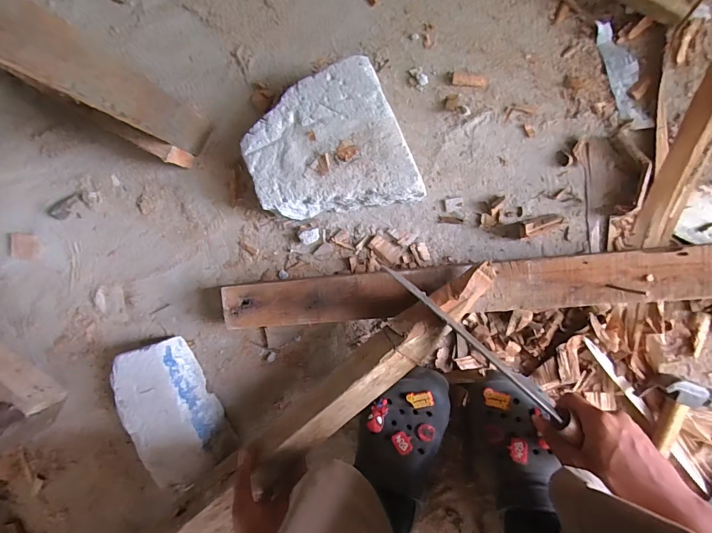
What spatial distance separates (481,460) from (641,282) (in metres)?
0.310

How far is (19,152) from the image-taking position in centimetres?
62.7

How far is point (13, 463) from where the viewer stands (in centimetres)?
62.2

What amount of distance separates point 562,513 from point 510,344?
19.9cm

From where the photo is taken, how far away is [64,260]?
0.605 metres

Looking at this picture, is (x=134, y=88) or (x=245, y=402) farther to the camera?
(x=245, y=402)

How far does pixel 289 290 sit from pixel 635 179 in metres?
0.454

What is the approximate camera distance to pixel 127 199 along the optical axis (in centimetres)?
58.3

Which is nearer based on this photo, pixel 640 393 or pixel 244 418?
pixel 640 393

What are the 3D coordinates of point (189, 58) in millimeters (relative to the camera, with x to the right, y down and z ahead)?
(-252, -315, 560)

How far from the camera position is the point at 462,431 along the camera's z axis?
52.4 centimetres

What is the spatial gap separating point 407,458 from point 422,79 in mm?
484

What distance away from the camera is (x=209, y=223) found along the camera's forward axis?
1.847 feet

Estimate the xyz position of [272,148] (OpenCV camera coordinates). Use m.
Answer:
(-0.108, -0.153, 0.479)

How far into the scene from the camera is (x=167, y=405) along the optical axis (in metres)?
0.509

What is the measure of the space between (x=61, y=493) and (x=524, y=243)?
846mm

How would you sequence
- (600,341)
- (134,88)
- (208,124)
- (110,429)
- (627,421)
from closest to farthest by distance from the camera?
(627,421), (134,88), (600,341), (208,124), (110,429)

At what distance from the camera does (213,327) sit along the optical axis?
0.568 metres

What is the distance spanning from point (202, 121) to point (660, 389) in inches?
27.13

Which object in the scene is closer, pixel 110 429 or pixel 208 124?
pixel 208 124

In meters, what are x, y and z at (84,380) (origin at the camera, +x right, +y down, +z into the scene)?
(-0.438, 0.185, 0.599)

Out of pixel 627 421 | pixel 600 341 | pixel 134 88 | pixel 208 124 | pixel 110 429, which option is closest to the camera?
pixel 627 421

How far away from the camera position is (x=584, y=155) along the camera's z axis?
18.49 inches
